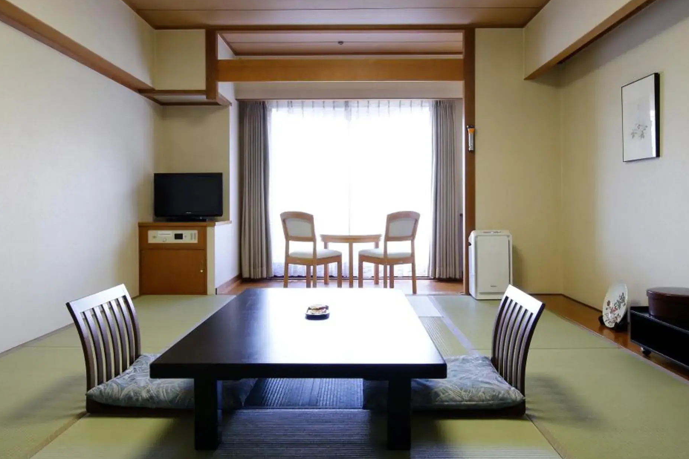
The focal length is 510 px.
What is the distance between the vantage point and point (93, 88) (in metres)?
4.28

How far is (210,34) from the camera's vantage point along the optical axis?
5160 millimetres

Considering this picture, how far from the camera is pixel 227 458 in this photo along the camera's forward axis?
1.86 meters

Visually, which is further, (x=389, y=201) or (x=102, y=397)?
(x=389, y=201)

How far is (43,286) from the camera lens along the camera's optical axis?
11.8ft

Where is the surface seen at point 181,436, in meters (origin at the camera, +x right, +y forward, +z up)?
(-0.64, 2.03, -0.81)

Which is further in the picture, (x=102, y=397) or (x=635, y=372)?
(x=635, y=372)

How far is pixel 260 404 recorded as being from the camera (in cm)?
235

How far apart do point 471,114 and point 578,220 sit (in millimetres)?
1451

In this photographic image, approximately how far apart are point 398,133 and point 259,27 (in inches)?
97.3

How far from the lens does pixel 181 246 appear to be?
17.1ft

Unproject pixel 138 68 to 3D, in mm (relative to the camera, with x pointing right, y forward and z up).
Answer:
(-1937, 4736, 1518)

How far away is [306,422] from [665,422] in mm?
1508

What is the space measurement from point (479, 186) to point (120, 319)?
3.66m

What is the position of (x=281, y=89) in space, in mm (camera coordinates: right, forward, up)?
(-819, 6565, 1828)

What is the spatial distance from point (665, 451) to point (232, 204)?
5.40 m

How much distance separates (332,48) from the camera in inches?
239

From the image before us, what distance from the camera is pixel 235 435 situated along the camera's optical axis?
203 cm

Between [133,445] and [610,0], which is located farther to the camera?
[610,0]

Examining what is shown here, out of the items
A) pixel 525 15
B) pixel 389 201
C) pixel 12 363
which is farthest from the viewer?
pixel 389 201

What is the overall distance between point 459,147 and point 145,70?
398 cm

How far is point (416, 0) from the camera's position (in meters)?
4.41

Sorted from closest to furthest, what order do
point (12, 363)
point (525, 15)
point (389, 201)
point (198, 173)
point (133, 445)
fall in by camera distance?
point (133, 445)
point (12, 363)
point (525, 15)
point (198, 173)
point (389, 201)
